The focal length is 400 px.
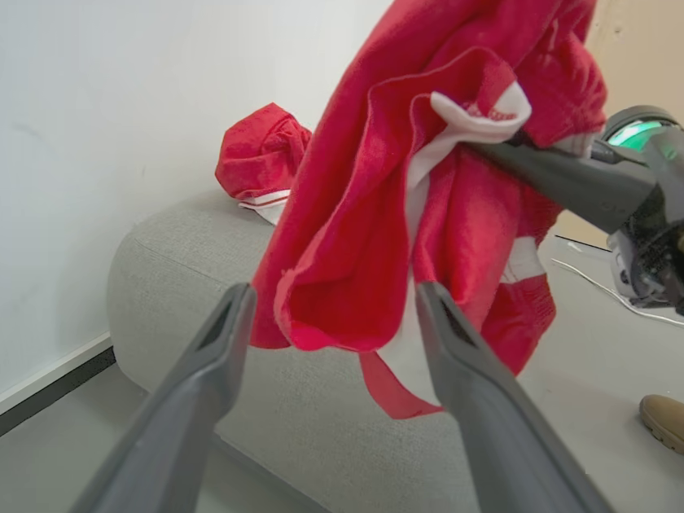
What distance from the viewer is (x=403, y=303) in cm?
15.2

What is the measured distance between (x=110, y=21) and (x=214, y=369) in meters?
0.651

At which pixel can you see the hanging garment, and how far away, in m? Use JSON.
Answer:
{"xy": [373, 198], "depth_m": 0.149}

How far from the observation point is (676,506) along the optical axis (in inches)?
25.91

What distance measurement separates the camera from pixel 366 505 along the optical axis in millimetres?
439

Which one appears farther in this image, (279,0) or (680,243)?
(279,0)

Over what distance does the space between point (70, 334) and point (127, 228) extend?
0.201m

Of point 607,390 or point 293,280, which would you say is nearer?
point 293,280

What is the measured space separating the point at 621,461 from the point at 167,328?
829mm

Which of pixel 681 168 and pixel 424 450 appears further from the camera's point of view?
pixel 424 450

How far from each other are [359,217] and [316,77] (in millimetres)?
1015

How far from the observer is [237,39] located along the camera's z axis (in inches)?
29.93

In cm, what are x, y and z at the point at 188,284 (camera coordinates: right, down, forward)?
(-18.8, 3.4, 47.7)

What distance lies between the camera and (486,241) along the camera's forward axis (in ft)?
0.520

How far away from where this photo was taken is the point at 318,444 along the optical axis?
0.433 metres

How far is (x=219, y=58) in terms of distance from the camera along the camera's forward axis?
2.409 feet

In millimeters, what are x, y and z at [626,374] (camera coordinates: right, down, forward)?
(674, 281, 943)

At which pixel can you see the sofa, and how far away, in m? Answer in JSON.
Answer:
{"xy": [171, 261], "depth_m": 0.494}

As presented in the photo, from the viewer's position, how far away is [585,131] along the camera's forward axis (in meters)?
0.158
